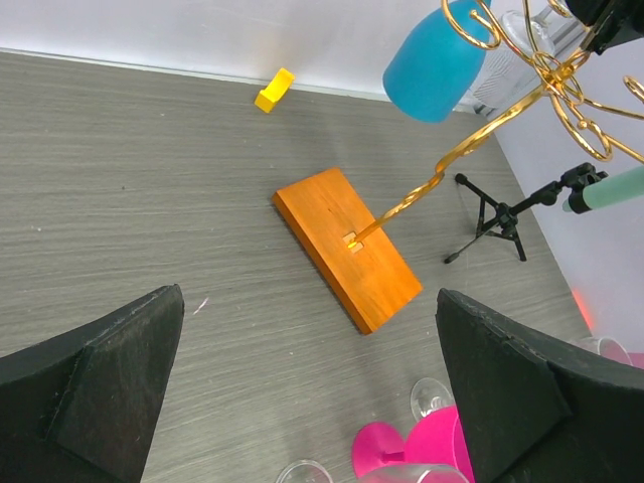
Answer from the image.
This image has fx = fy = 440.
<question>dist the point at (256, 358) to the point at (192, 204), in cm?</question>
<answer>19.5 centimetres</answer>
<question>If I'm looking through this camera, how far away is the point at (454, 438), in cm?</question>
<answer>35.3 centimetres</answer>
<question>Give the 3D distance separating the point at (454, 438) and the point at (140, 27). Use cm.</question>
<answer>57.3 centimetres</answer>
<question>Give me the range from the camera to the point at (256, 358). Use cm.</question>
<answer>47.1 centimetres</answer>
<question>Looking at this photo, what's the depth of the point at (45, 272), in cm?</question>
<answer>41.0 centimetres</answer>
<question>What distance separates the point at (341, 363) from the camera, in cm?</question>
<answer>51.6 centimetres</answer>
